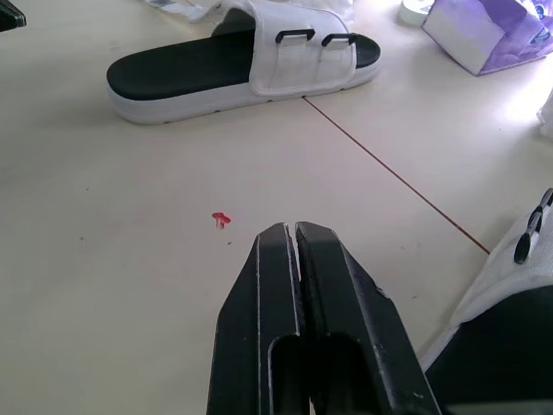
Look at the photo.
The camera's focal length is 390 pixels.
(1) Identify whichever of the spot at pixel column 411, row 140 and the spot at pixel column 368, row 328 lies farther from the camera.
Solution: spot at pixel column 411, row 140
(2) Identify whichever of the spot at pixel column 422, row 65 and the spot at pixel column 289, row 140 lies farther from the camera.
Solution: spot at pixel column 422, row 65
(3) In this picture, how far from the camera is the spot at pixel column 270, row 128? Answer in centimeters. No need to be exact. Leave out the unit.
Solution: 31
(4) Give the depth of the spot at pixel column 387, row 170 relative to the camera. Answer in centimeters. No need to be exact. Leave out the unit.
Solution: 29
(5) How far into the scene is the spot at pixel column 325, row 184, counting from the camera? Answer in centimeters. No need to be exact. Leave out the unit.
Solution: 27
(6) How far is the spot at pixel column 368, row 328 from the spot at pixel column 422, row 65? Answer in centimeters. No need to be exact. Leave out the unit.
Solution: 40
